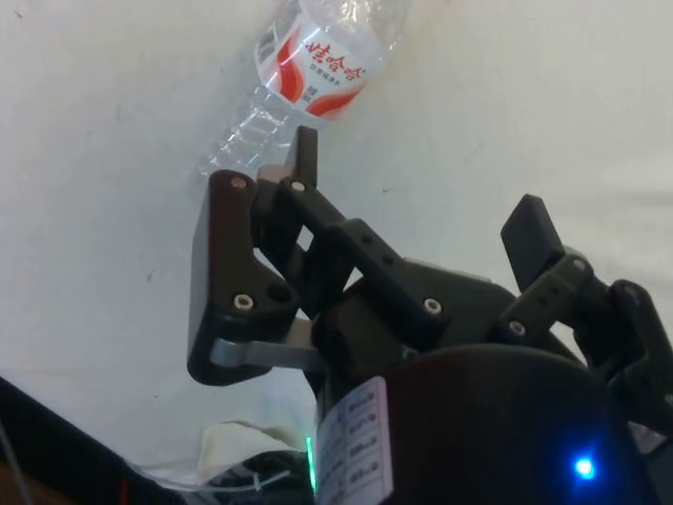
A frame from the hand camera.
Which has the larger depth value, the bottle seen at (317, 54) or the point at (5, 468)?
point at (5, 468)
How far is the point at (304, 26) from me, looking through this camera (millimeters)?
349
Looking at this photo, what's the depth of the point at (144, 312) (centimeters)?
61.3
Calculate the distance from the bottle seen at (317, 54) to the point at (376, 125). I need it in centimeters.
12.2
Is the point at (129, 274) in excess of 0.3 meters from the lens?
yes
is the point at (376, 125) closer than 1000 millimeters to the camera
yes
